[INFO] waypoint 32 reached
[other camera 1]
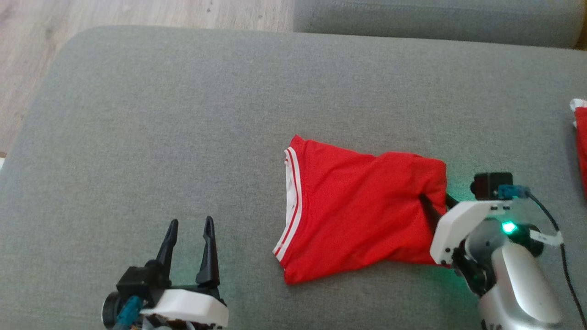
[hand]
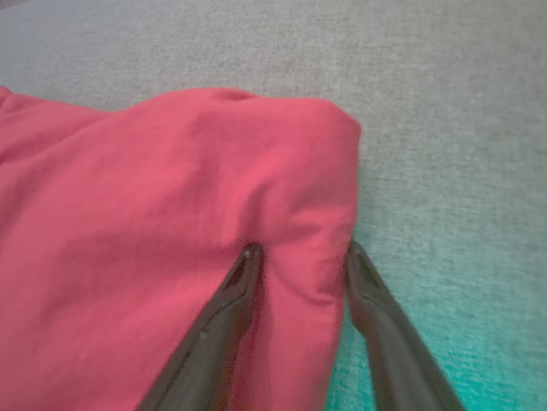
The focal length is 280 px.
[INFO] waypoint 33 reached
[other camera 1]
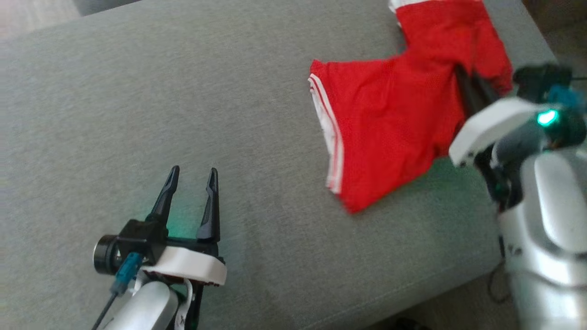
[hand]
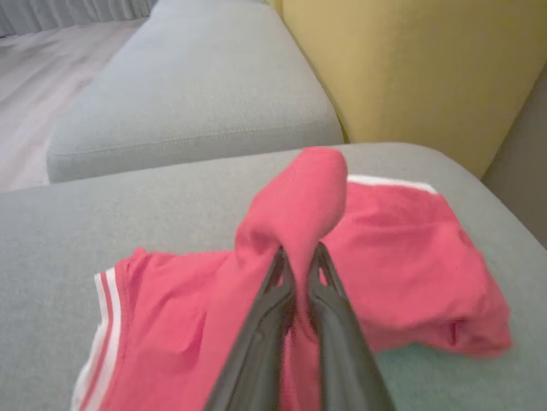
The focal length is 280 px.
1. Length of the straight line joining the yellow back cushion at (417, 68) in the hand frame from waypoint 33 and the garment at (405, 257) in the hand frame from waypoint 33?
35.6 cm
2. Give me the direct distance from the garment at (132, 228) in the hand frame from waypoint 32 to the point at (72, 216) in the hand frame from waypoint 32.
2.6 cm
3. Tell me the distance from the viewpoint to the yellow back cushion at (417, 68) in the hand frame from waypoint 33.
41.9 cm
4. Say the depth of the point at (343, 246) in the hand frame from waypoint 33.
18.7 cm
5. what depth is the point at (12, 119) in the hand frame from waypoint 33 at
145.2 cm
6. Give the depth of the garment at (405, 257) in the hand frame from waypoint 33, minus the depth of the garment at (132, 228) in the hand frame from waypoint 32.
9.1 cm
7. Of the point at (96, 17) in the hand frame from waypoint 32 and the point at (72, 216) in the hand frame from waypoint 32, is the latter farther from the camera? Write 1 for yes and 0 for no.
0
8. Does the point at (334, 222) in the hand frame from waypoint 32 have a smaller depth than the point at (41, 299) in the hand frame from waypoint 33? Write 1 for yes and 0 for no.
1
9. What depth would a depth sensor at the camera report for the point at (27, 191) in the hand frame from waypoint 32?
11.9 cm
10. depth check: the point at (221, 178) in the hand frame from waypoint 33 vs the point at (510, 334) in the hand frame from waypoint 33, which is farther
the point at (221, 178) in the hand frame from waypoint 33
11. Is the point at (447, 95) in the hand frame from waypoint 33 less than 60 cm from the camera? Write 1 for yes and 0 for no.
1
